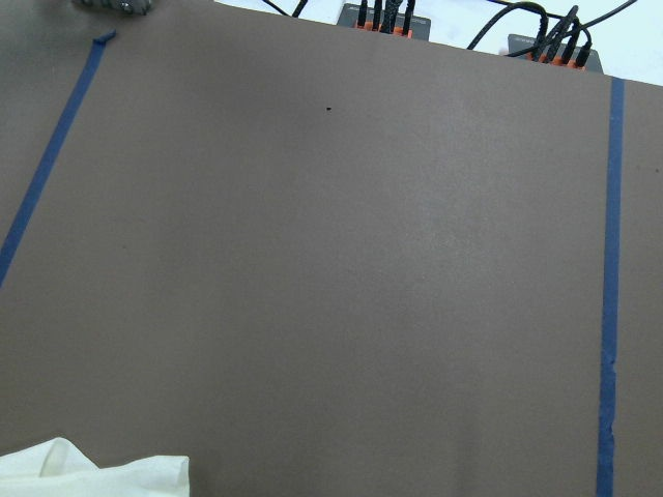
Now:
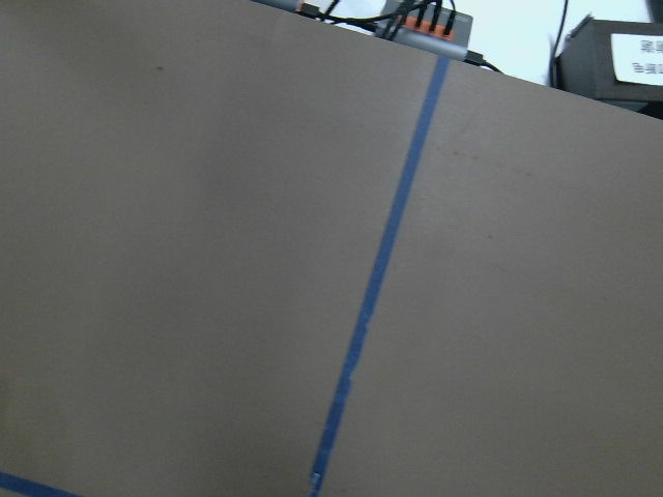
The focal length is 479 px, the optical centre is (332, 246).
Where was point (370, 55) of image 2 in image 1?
[543, 81]
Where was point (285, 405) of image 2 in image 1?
[543, 474]
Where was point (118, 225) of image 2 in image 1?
[311, 275]
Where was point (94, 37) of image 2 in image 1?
[257, 83]
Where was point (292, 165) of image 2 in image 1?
[489, 196]
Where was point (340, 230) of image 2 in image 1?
[556, 262]
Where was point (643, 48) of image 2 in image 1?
out of view
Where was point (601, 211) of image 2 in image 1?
out of view
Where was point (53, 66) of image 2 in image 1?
[217, 115]
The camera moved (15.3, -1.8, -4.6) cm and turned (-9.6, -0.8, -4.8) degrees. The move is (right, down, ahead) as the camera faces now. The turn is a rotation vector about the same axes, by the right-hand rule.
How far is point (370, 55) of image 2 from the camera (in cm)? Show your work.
In image 1: (543, 81)
Lens distortion: small
Corrected for the turn = (543, 81) rotated by (9.6, 0.8, 4.8) degrees = (585, 4)
Parallax in x = 585 - 370 = 215 px
Pixels from centre = 585 - 332 = 253 px
Depth = (focal length * move right - pixels from centre * move ahead) / parallax = (479 * 15.3 - 253 * (-4.6)) / 215 = (7328.7 - (-1163.8)) / 215 = 8492.5 / 215 = 39.5 cm
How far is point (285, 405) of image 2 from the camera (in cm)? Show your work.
In image 1: (543, 474)
Lens distortion: small
Corrected for the turn = (543, 474) rotated by (9.6, 0.8, 4.8) degrees = (522, 399)
Parallax in x = 522 - 285 = 237 px
Pixels from centre = 522 - 332 = 190 px
Depth = (focal length * move right - pixels from centre * move ahead) / parallax = (479 * 15.3 - 190 * (-4.6)) / 237 = (7328.7 - (-874)) / 237 = 8202.7 / 237 = 34.6 cm
